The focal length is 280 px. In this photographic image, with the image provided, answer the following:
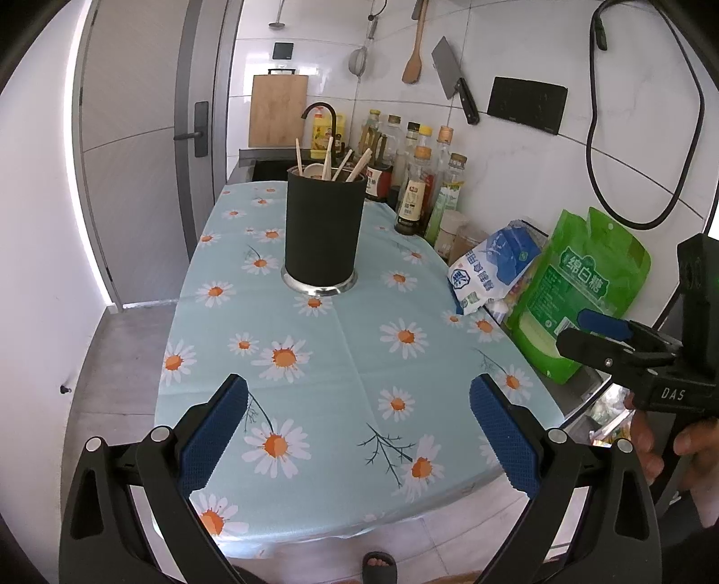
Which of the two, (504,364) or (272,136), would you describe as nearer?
(504,364)

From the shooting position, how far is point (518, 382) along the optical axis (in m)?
0.31

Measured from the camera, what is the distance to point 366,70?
90.7 cm

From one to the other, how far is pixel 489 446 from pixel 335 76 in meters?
1.42

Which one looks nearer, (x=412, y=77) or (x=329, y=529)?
(x=329, y=529)

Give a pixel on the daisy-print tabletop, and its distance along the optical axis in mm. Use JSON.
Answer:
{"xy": [360, 360], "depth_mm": 315}

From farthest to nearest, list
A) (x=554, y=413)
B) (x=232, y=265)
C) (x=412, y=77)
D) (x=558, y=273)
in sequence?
(x=412, y=77) → (x=232, y=265) → (x=558, y=273) → (x=554, y=413)

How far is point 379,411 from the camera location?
265 millimetres

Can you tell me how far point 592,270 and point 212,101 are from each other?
1446 mm

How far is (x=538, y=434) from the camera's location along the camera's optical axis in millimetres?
62

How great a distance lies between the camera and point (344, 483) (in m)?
0.20

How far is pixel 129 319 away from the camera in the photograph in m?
1.31

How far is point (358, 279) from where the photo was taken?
1.448ft

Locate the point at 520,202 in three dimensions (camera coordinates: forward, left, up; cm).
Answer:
(40.1, -27.4, 16.9)

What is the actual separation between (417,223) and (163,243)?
1.39 metres

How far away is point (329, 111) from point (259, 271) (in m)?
1.02

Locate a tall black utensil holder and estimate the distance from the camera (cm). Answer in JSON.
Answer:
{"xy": [322, 234], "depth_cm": 34.4}

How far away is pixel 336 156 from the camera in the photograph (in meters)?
1.12

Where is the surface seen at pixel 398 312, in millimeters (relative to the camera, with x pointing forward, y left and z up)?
(392, -53, -17)

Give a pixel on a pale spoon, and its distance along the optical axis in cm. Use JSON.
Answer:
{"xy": [313, 171], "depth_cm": 37.2}
